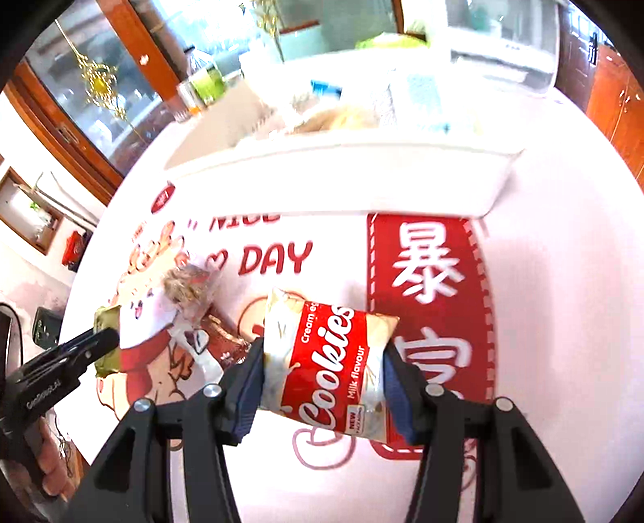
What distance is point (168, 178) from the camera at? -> 0.191 m
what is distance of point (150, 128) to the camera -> 1.158 m
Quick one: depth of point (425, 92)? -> 0.176 m
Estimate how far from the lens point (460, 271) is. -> 0.164 m
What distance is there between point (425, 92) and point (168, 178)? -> 0.249 m
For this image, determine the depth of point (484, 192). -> 0.149 m
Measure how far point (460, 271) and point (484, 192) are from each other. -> 0.063 m
